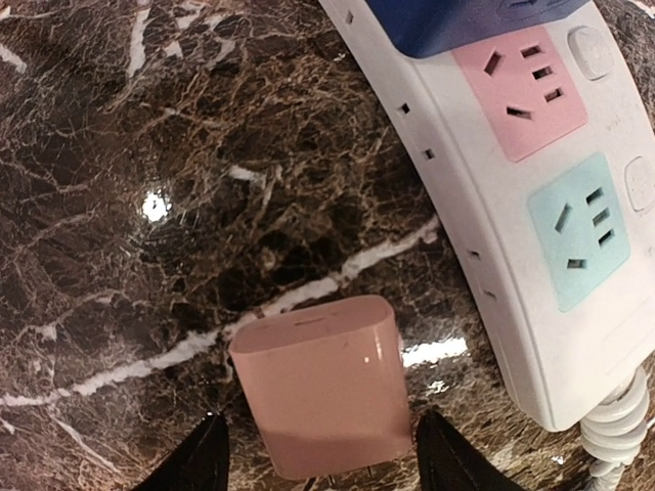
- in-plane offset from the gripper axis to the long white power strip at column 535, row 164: 0.05 m right, then 0.08 m up
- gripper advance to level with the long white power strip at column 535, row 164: 0.01 m
